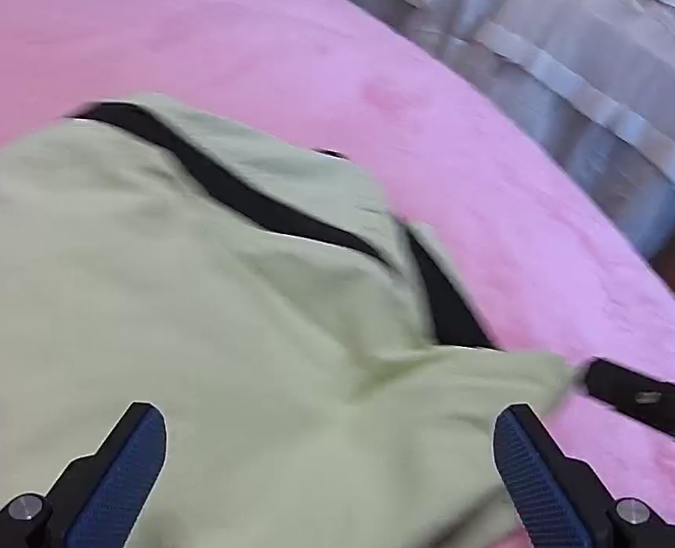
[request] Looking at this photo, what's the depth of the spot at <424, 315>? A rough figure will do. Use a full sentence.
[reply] In camera coordinates, the spot at <424, 315> has a depth of 31 centimeters.
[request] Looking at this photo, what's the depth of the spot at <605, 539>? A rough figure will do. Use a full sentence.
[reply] In camera coordinates, the spot at <605, 539> has a depth of 6 centimeters.
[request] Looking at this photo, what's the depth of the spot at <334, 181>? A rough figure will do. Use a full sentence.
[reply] In camera coordinates, the spot at <334, 181> has a depth of 35 centimeters.
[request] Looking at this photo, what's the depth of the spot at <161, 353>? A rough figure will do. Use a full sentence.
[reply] In camera coordinates, the spot at <161, 353> has a depth of 22 centimeters.
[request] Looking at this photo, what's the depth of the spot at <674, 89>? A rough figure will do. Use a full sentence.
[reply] In camera coordinates, the spot at <674, 89> has a depth of 80 centimeters.
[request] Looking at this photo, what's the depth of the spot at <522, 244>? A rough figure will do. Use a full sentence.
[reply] In camera coordinates, the spot at <522, 244> has a depth of 44 centimeters.
